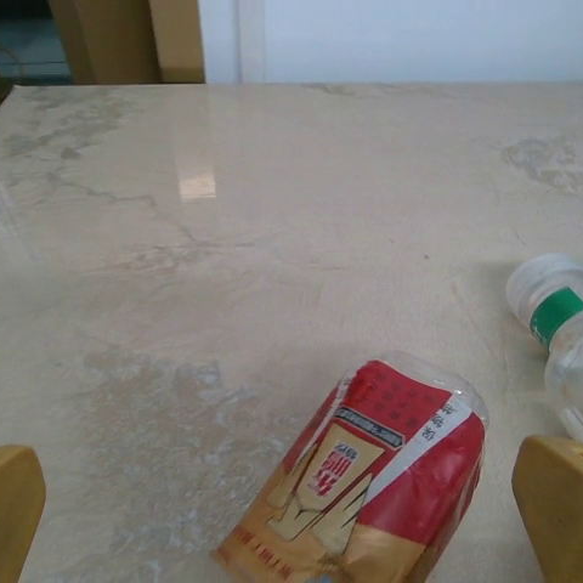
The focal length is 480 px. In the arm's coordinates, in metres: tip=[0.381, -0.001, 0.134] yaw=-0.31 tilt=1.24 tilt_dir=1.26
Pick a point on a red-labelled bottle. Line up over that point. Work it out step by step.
Red-labelled bottle: pixel (384, 475)
Where the gripper would land: below the image
Offset right in the image ≈ 0.034 m
Offset up in the image ≈ 0.020 m
Image right, in the arm's axes = (cos(yaw), sin(yaw)) = (cos(-0.31), sin(-0.31)) = (0.952, -0.305)
Image up, in the arm's axes = (-sin(yaw), cos(yaw)) = (0.305, 0.952)
Move = offset right * image right + offset up * image up = 0.034 * (0.952, -0.305) + 0.020 * (0.305, 0.952) = (0.038, 0.009) m
Target = tip + move = (0.381, -0.001) + (0.038, 0.009) = (0.419, 0.008) m
Distance to move = sqrt(0.038^2 + 0.009^2) = 0.039 m
Lined up before the move (within 0.02 m)? 0.039 >= 0.02, so no
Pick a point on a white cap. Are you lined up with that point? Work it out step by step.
White cap: pixel (539, 282)
Where the gripper would land: below the image
Offset right in the image ≈ 0.136 m
Offset up in the image ≈ 0.132 m
Image right, in the arm's axes = (cos(yaw), sin(yaw)) = (cos(-0.31), sin(-0.31)) = (0.952, -0.305)
Image up, in the arm's axes = (-sin(yaw), cos(yaw)) = (0.305, 0.952)
Move = offset right * image right + offset up * image up = 0.136 * (0.952, -0.305) + 0.132 * (0.305, 0.952) = (0.170, 0.084) m
Target = tip + move = (0.381, -0.001) + (0.170, 0.084) = (0.551, 0.083) m
Distance to move = sqrt(0.170^2 + 0.084^2) = 0.190 m
Lined up (within 0.02 m)? 0.190 >= 0.02, so no
